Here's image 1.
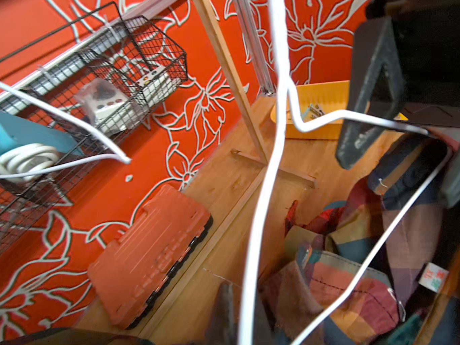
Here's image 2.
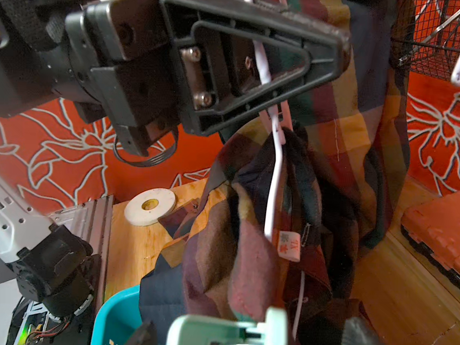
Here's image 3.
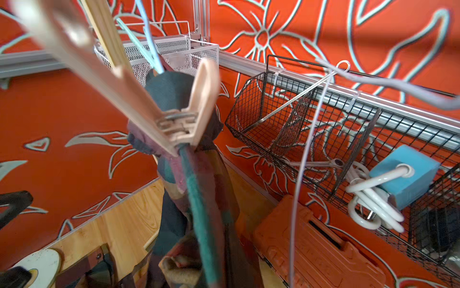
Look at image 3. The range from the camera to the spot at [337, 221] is 45cm.
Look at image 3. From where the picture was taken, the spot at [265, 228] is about 45cm away.
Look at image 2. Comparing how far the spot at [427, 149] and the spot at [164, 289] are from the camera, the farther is the spot at [427, 149].
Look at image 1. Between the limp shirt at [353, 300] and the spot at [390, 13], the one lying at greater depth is the limp shirt at [353, 300].
